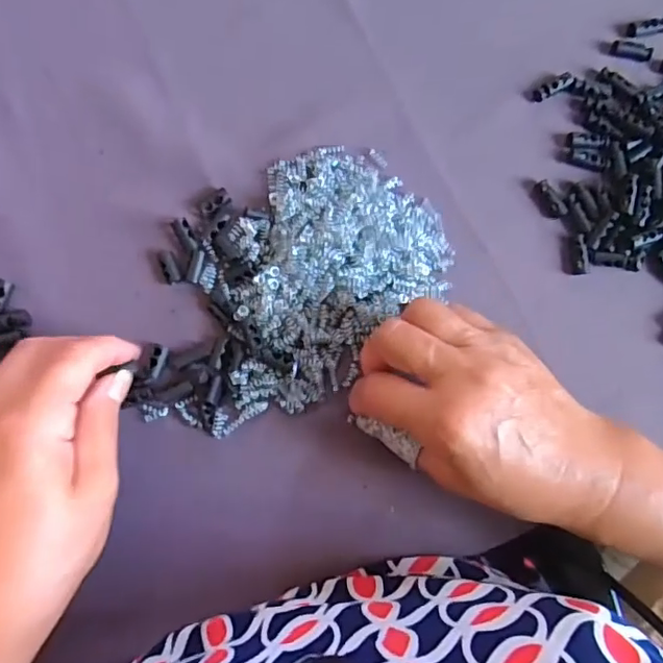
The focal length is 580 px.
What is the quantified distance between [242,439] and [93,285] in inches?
4.64

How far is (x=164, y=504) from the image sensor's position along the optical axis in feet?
1.036

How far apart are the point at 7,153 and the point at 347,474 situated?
0.258 metres

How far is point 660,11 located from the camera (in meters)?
0.372

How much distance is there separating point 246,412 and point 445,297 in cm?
13.1

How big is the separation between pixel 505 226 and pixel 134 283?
21.9cm

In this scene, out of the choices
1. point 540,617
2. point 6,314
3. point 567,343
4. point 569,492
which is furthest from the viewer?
point 567,343

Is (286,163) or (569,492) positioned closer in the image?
(569,492)

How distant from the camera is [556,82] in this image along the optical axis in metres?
0.353

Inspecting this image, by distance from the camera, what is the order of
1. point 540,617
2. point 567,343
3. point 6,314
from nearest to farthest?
point 540,617, point 6,314, point 567,343

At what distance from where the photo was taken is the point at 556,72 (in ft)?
1.172

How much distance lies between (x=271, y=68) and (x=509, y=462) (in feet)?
0.831

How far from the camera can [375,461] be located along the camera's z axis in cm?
33.3

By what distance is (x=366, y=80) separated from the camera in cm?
34.4

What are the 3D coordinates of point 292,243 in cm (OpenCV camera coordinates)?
(-2.1, -4.8, 31.8)

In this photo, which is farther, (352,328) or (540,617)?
(352,328)

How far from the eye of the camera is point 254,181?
33.3 cm

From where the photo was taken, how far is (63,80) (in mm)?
327

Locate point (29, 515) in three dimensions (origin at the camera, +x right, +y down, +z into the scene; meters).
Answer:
(-0.117, 0.071, 0.226)

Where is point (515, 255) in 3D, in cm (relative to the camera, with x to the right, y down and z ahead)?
(11.1, -4.6, 35.0)

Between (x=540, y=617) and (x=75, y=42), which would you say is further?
(x=75, y=42)

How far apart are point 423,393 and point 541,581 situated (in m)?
0.252

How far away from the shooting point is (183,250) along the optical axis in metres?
0.325
